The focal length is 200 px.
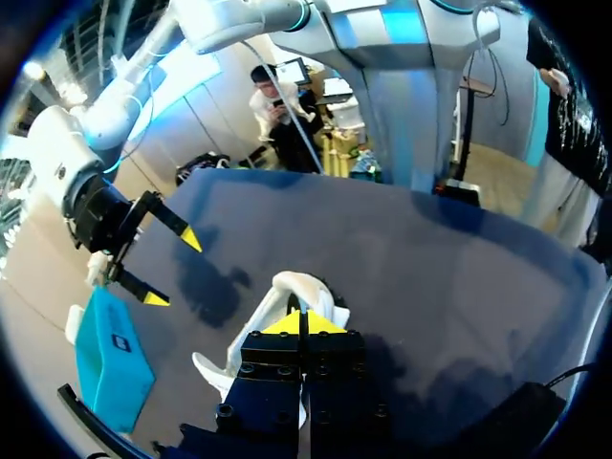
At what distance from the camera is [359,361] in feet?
0.226

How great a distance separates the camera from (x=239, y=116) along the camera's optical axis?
184.6cm

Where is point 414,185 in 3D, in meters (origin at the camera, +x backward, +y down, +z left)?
(-0.661, -0.183, -0.411)

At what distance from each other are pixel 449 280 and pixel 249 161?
229.6 centimetres

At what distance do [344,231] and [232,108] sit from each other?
6.874 ft

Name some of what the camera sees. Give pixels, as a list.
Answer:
- shoe [288,293]

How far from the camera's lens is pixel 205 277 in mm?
412

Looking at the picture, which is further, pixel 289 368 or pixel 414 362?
pixel 414 362

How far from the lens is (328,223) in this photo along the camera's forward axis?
387 millimetres

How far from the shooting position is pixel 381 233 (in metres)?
0.334

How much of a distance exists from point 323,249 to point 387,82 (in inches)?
19.05

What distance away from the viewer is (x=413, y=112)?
1.468ft

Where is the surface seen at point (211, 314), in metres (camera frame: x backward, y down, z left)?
(-0.347, 0.158, 0.183)

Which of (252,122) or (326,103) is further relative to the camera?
(252,122)

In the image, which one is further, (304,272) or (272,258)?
(272,258)

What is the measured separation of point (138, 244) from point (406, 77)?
3.795 feet

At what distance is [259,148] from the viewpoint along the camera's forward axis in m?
2.268

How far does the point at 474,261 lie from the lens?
0.781 feet
